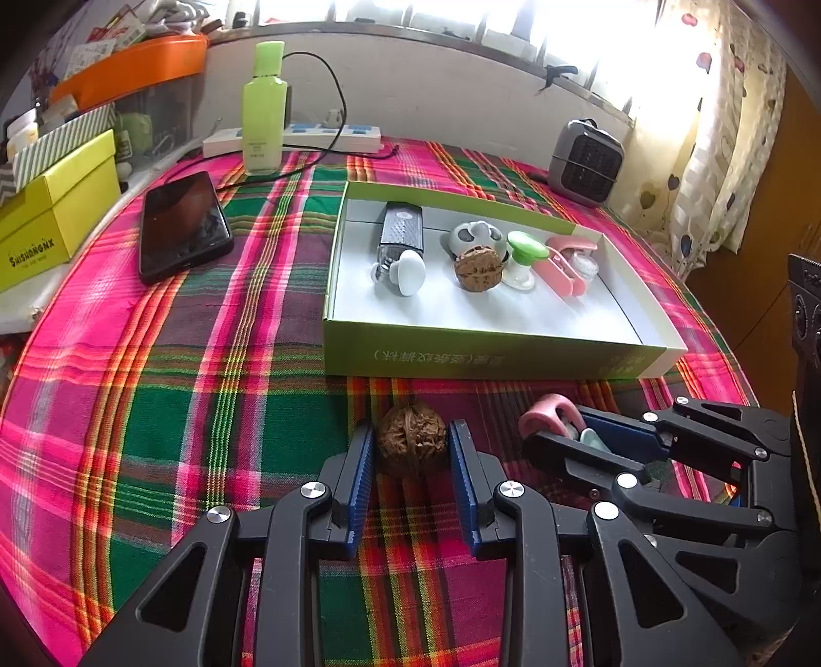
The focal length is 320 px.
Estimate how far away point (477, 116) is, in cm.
49.6
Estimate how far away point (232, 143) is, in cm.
31.1
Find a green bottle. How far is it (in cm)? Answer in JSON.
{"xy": [263, 96], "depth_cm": 21.1}
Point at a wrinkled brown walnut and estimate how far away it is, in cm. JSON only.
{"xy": [411, 443], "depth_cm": 10.6}
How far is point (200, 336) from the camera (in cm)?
14.2
